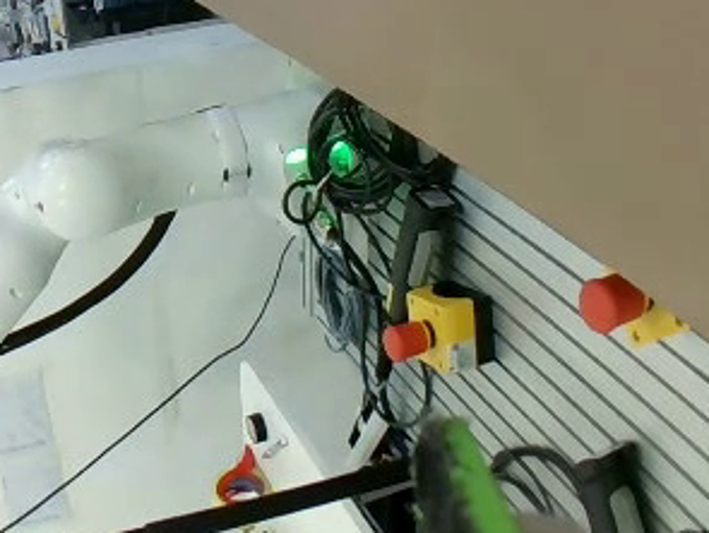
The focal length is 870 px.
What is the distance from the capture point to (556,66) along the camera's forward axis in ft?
1.58

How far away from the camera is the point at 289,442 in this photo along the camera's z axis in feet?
4.02

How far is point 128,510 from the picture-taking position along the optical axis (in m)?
2.40

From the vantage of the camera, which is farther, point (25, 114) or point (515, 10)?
point (25, 114)

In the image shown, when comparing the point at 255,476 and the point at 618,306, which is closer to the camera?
the point at 618,306

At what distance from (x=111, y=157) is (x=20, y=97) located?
1.01m

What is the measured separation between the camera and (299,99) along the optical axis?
1.04 metres

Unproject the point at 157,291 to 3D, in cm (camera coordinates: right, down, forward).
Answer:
(-49.7, 6.6, 215.5)

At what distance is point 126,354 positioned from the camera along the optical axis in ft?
7.21

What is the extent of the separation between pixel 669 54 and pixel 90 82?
64.76 inches

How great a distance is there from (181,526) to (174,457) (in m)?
1.71

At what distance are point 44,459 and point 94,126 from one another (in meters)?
0.96

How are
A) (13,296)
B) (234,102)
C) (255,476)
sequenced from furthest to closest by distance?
(234,102)
(255,476)
(13,296)

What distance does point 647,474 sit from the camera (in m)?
0.69

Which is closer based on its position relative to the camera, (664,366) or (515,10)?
(515,10)

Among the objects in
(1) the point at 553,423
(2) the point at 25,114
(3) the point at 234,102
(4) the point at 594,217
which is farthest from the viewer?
(3) the point at 234,102

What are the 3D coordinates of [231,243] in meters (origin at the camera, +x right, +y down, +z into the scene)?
(-0.312, -0.058, 2.195)

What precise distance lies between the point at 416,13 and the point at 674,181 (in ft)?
0.82

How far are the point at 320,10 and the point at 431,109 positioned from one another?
0.18 m

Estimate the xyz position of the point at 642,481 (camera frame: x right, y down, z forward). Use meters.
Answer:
(0.250, 0.182, 0.700)

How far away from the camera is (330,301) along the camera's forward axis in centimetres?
119.7

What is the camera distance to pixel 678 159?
41.6 cm

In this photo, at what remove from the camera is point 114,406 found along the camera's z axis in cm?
225.7
